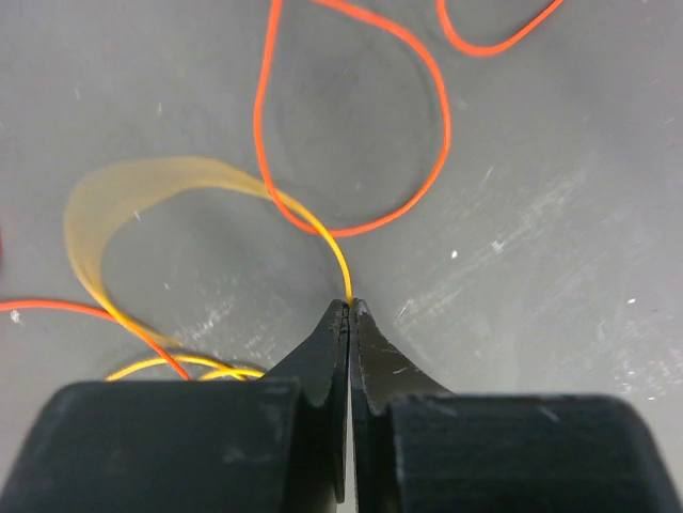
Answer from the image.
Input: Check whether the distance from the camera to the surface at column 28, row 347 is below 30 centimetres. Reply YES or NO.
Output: YES.
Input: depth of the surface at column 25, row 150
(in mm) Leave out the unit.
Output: 148
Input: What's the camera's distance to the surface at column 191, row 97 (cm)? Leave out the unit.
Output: 14.5
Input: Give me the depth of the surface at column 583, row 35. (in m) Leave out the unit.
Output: 0.143
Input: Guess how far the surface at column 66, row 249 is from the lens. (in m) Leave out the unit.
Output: 0.154
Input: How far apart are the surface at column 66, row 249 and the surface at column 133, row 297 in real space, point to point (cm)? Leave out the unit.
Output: 3.0
